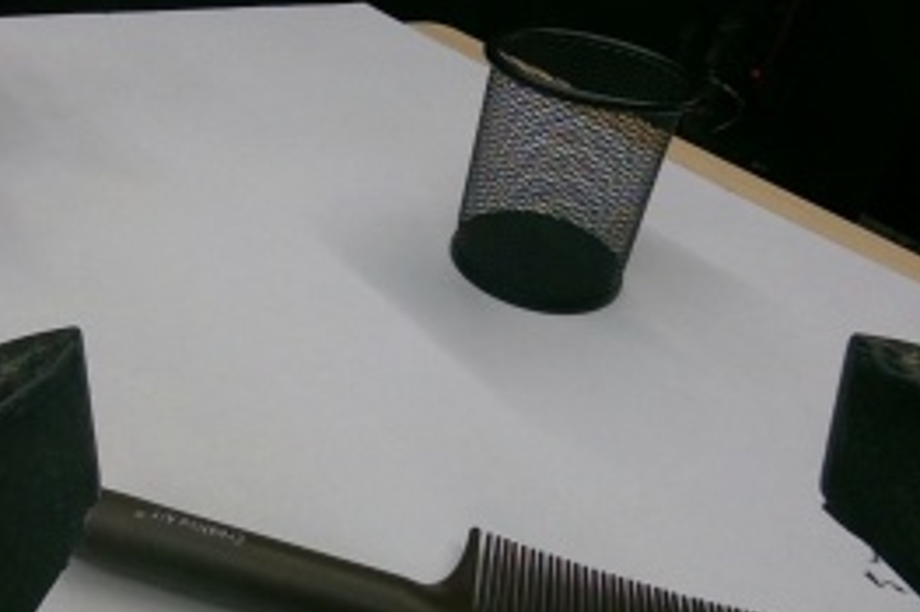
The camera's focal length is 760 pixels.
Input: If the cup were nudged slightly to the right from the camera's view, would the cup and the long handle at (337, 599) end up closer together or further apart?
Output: further apart
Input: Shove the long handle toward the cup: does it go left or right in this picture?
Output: right
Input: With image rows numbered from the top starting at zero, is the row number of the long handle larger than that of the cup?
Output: yes
